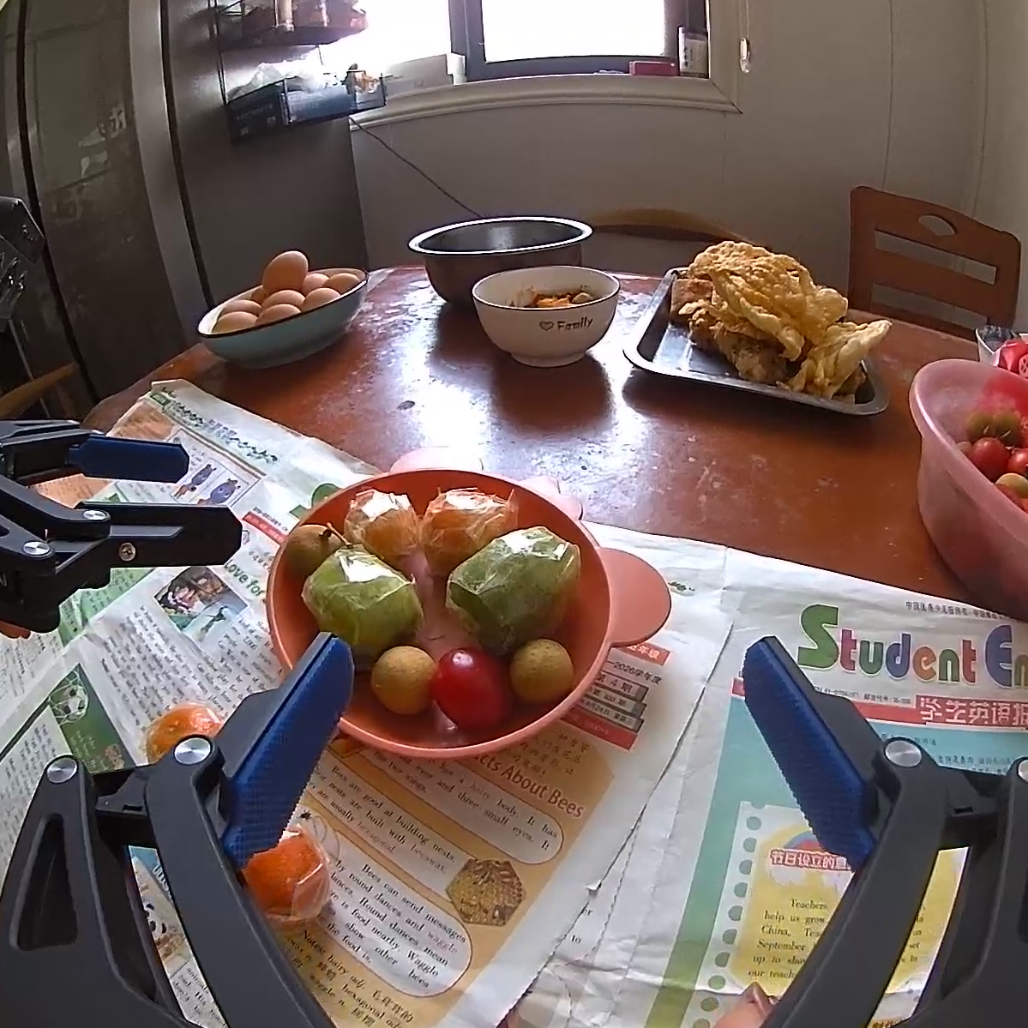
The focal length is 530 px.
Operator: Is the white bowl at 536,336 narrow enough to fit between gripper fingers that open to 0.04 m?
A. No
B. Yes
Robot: A. No
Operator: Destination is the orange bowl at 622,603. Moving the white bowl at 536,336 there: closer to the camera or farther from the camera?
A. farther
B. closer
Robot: B. closer
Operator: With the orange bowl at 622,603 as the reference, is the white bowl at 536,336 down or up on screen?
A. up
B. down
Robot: A. up
